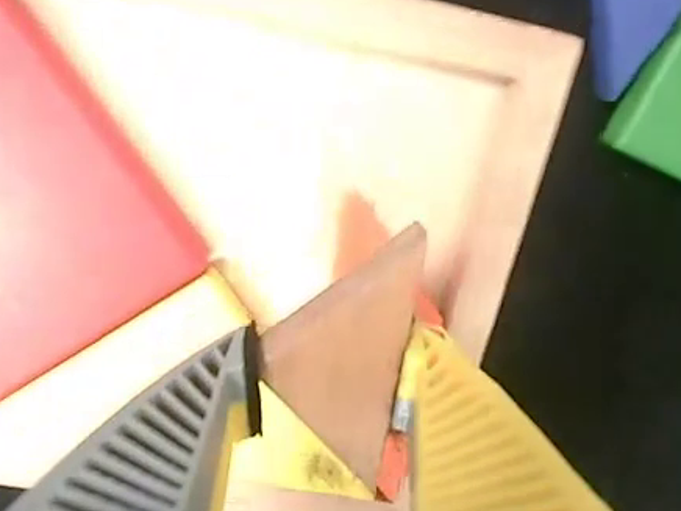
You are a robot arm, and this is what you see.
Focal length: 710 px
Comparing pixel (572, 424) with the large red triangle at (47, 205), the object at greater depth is pixel (572, 424).
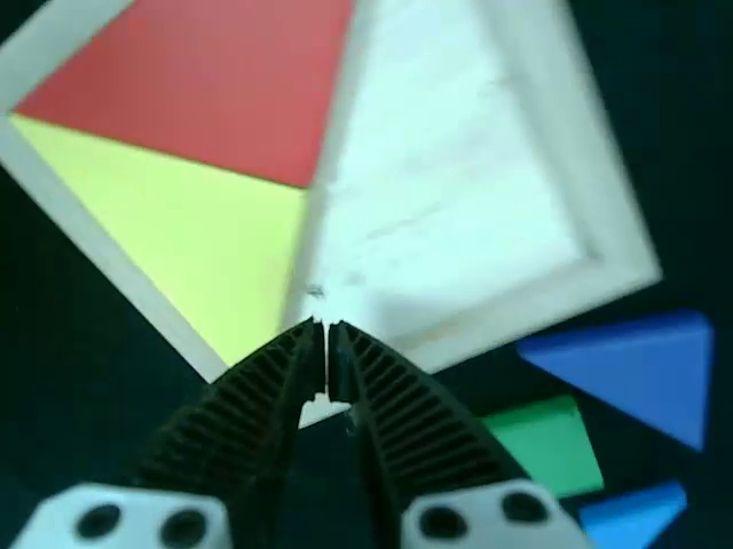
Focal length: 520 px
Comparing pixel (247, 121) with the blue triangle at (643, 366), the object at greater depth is the blue triangle at (643, 366).
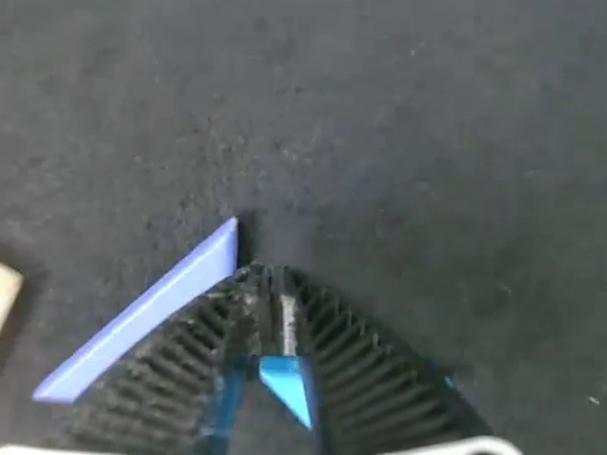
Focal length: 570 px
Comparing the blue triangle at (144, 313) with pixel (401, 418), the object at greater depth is the blue triangle at (144, 313).
